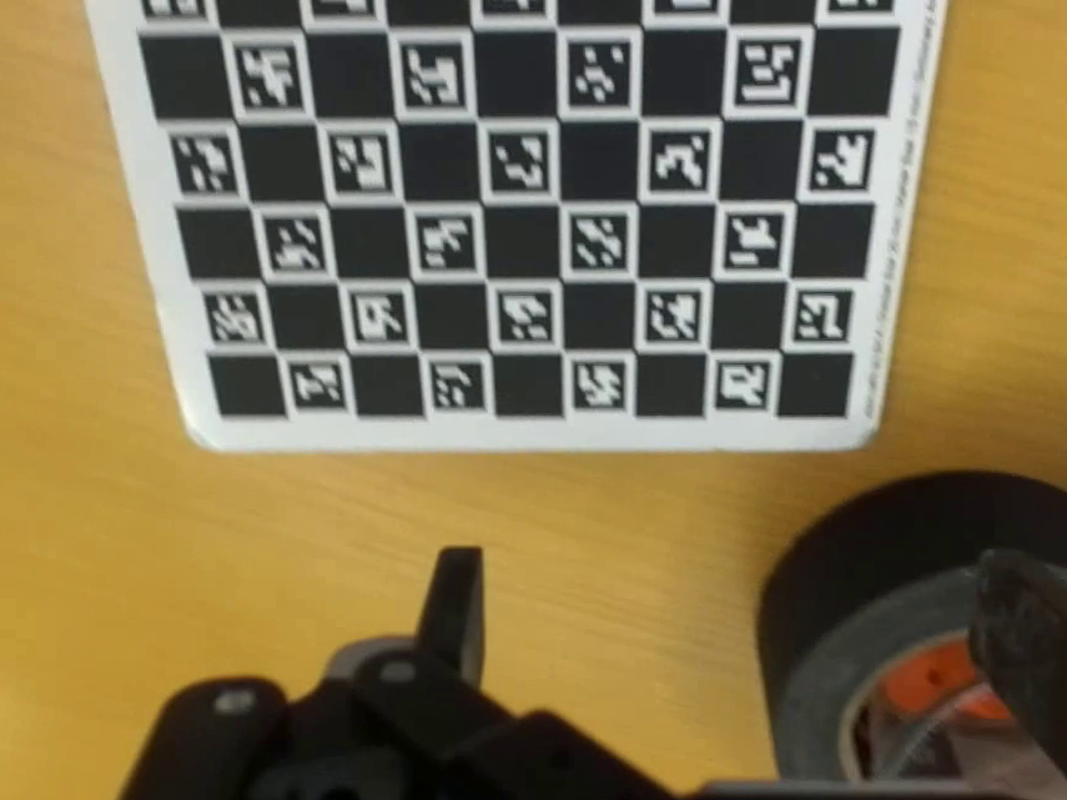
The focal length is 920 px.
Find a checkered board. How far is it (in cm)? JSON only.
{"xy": [524, 216], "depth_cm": 23.5}
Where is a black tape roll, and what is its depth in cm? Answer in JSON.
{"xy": [869, 594], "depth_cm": 24.3}
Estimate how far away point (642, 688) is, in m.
0.324
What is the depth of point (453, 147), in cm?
22.7
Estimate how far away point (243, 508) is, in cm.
30.3
